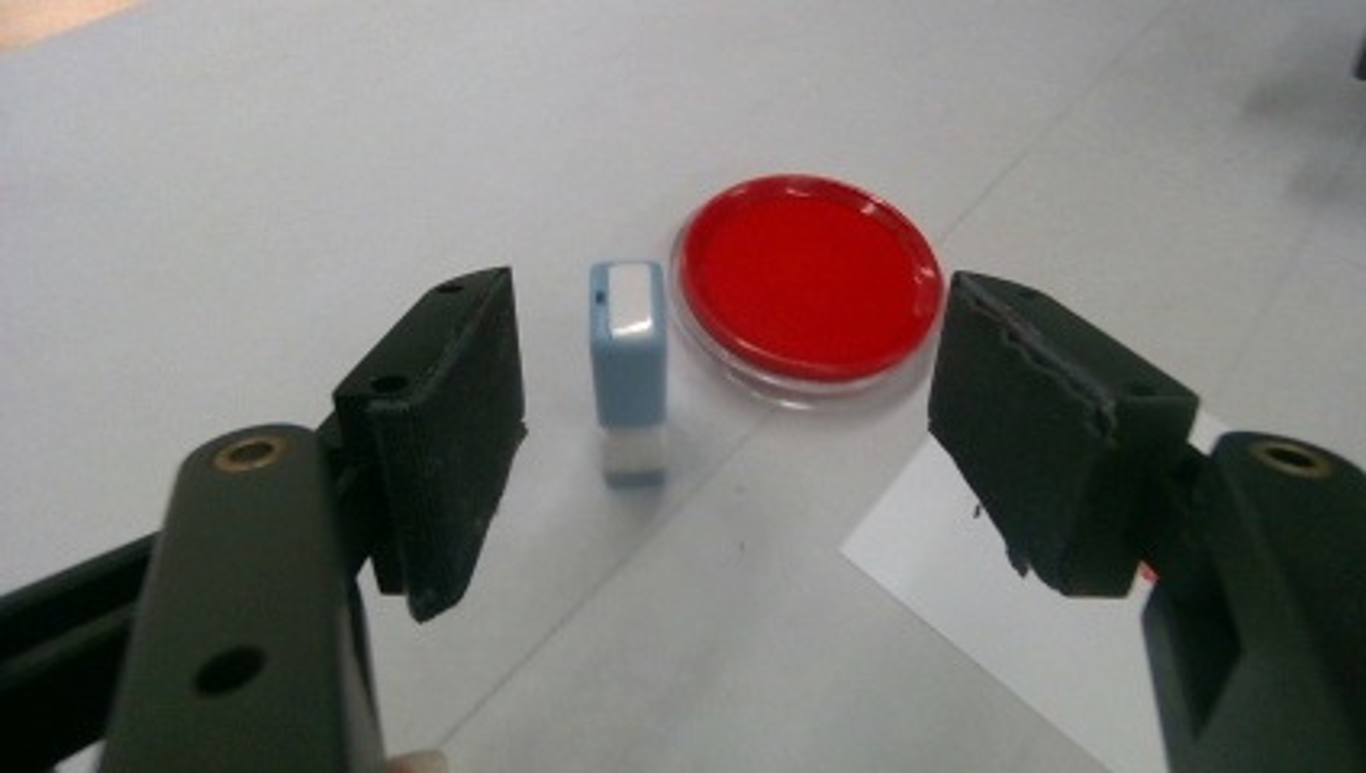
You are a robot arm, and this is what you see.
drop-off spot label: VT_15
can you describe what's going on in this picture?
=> two dark gripper fingers are open over a pale surface. between them there's a small blue and white block-like item standing upright next to a round red dish. a piece of white paper lies partly under the right finger.
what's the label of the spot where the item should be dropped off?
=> VT_15
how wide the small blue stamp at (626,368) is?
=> around 1.5 centimeters
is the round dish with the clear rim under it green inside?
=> no, the round dish is red inside.
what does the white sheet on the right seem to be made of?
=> paper, by the look of it
